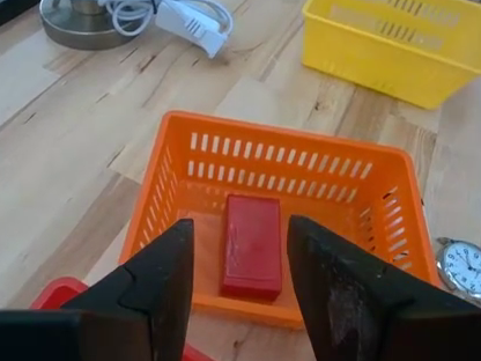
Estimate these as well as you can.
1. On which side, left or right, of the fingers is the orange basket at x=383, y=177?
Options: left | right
right
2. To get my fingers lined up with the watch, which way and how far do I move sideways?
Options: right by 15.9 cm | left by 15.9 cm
right by 15.9 cm
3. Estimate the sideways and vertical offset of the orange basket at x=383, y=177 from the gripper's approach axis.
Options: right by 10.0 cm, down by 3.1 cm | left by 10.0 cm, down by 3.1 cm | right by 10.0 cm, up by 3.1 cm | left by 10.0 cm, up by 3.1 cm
right by 10.0 cm, down by 3.1 cm
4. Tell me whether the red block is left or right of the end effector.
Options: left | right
right
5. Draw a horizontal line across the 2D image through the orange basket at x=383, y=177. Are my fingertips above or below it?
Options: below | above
below
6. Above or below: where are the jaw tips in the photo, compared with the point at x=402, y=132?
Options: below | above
below
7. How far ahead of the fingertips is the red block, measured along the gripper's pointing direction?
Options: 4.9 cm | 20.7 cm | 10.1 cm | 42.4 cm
10.1 cm
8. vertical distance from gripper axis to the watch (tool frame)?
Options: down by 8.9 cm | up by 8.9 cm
down by 8.9 cm
